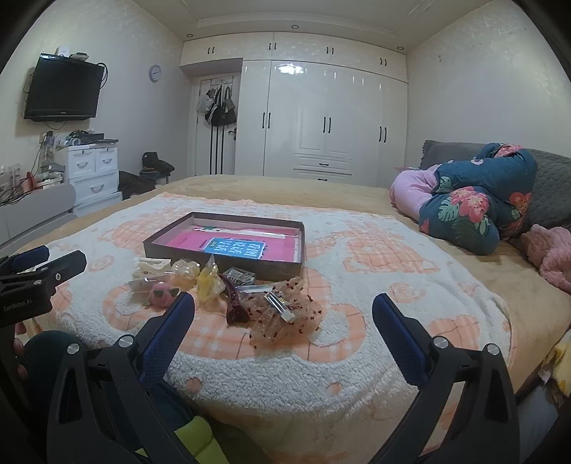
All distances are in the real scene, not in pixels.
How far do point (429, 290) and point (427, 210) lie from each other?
0.498 m

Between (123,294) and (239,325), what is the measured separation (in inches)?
7.53

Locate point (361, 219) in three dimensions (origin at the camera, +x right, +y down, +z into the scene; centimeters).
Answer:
(28.6, -5.6, 76.6)

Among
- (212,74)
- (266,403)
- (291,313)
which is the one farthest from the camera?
(212,74)

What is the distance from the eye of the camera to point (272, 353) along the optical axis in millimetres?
212

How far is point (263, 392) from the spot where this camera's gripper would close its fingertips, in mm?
132

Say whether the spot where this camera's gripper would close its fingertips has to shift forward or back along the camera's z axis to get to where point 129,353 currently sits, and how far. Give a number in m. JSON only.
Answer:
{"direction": "back", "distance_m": 0.074}

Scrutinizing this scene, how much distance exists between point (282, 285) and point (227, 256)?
12.4cm

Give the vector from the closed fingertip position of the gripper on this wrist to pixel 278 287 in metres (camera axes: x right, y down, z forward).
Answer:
(-0.008, 0.028, 0.138)

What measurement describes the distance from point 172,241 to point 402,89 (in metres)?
3.459

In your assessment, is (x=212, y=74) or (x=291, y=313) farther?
(x=212, y=74)

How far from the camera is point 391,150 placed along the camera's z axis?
2.664 meters

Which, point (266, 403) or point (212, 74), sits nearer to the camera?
point (266, 403)

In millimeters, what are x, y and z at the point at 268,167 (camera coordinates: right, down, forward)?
(-205, -904, 2863)

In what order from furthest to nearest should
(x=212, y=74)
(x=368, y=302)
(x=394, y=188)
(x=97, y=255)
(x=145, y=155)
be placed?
(x=212, y=74), (x=145, y=155), (x=394, y=188), (x=97, y=255), (x=368, y=302)

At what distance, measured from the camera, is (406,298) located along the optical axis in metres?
0.308

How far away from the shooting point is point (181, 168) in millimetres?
3225

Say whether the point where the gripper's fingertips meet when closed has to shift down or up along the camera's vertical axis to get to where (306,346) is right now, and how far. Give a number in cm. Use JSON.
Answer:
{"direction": "down", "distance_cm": 8.9}

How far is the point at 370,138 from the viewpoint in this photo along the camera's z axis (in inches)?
103.90

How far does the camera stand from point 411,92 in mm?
2222

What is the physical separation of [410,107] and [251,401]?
11.298 ft

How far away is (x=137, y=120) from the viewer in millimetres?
1862

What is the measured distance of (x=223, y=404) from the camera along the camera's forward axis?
0.165m

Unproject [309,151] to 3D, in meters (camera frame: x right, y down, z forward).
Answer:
(0.344, -1.106, 2.763)

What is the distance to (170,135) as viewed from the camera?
105.25 inches

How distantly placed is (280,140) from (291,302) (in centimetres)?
282.6

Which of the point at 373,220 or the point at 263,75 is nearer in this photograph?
the point at 373,220
